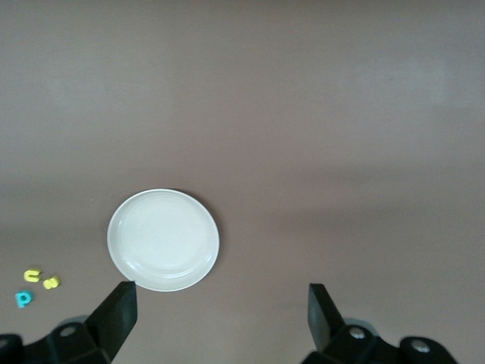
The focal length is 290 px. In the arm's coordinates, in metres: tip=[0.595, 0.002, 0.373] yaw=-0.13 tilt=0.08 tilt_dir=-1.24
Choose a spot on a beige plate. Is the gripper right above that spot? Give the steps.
Beige plate: pixel (164, 240)
Where the gripper would land: (229, 177)
Error right in the image ≈ -0.124 m
Error up in the image ≈ -0.116 m
Image right, in the arm's axes = (cos(yaw), sin(yaw)) = (cos(-0.13), sin(-0.13)) = (0.992, -0.130)
Image up, in the arm's axes = (-sin(yaw), cos(yaw)) = (0.130, 0.992)
Move = error right · image right + error up · image up = -0.124 · (0.992, -0.130) + (-0.116) · (0.130, 0.992) = (-0.138, -0.099) m
New position = tip + move = (0.595, 0.002) + (-0.138, -0.099) = (0.457, -0.097) m
Distance to move = √((-0.138)² + (-0.099)²) = 0.170 m
Lined up (within 0.02 m)? 0.170 ≥ 0.02, so no
